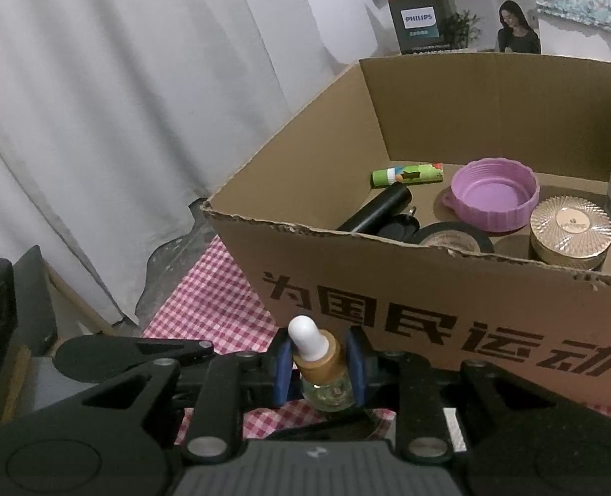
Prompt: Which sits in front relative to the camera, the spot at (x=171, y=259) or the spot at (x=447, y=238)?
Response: the spot at (x=447, y=238)

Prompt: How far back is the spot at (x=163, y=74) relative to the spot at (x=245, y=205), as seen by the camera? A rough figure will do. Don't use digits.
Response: eighty-seven centimetres

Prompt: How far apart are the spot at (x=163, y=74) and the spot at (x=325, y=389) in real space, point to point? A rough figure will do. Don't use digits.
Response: one hundred twenty-four centimetres

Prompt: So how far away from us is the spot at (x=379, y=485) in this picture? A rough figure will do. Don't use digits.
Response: five centimetres

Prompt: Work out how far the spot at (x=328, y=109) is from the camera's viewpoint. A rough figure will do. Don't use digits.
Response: twenty-eight centimetres

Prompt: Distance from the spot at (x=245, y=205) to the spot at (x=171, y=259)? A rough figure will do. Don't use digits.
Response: one hundred eleven centimetres

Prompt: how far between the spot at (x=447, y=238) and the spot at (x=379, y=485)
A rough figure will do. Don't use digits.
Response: twenty-four centimetres

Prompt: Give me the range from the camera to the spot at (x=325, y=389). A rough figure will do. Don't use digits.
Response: fourteen centimetres

